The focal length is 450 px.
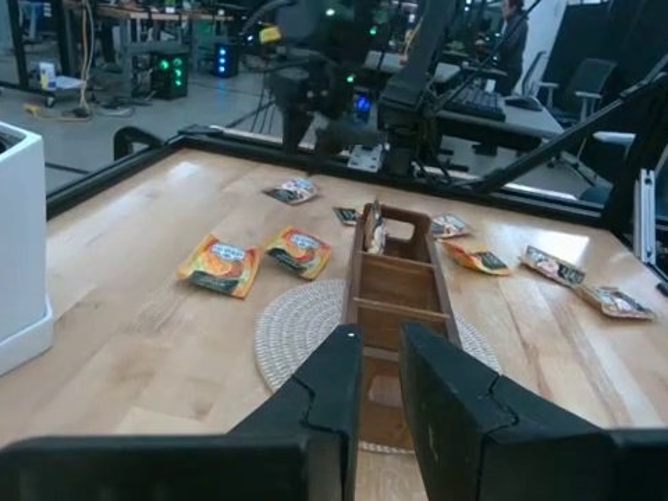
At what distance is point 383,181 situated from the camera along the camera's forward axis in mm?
733

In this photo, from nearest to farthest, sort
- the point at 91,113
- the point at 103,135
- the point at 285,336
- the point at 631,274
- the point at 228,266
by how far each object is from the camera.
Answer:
the point at 285,336, the point at 228,266, the point at 631,274, the point at 103,135, the point at 91,113

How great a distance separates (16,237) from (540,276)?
0.518 m

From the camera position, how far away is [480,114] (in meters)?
0.971

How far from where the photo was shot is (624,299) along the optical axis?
500 millimetres

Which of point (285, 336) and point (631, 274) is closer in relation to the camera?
point (285, 336)

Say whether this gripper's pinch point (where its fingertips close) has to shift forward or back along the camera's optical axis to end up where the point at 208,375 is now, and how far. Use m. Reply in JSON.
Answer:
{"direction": "forward", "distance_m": 0.207}

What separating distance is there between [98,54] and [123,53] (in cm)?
24.1

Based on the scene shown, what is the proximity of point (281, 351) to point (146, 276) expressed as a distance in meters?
0.152

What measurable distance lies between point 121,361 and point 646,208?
0.678m

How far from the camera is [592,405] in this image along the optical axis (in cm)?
35.0

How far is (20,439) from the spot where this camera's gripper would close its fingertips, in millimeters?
249

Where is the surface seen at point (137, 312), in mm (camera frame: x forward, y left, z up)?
(363, 159, -50)

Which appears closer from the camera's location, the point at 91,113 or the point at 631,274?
the point at 631,274

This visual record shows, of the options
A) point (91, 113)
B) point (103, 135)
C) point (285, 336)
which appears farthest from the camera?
point (91, 113)

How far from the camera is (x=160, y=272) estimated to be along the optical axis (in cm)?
41.9

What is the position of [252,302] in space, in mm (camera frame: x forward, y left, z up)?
(402, 73, -47)

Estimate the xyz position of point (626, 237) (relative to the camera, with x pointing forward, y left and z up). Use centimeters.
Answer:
(68.1, -44.7, 2.0)

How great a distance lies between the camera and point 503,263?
546mm

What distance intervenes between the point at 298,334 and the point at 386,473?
0.136m

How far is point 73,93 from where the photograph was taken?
11.417ft

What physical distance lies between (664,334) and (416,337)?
502 millimetres

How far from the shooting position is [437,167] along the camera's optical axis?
0.770m

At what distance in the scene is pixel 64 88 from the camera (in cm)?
344.5

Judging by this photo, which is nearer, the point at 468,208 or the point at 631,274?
the point at 631,274

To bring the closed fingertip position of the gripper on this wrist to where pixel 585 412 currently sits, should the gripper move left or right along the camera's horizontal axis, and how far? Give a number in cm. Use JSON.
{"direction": "right", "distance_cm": 18.3}

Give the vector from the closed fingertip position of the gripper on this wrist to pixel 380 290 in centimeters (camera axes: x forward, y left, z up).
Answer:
(27.2, -2.9, -1.4)
